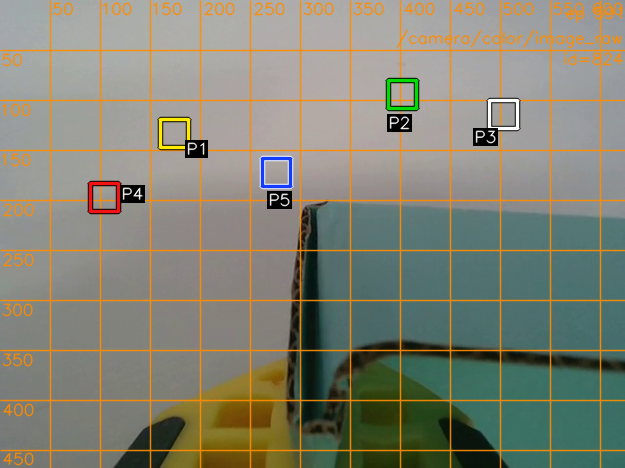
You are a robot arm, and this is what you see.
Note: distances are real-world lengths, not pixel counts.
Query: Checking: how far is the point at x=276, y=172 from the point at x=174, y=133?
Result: 0.053 metres
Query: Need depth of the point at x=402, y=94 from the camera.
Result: 0.249 metres
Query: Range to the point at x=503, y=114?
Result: 0.270 metres
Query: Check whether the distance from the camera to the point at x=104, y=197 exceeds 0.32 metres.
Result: No
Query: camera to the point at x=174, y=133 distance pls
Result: 0.186 metres
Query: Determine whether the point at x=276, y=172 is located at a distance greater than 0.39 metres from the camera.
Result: No
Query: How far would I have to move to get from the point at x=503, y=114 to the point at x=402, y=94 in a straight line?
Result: 0.080 metres
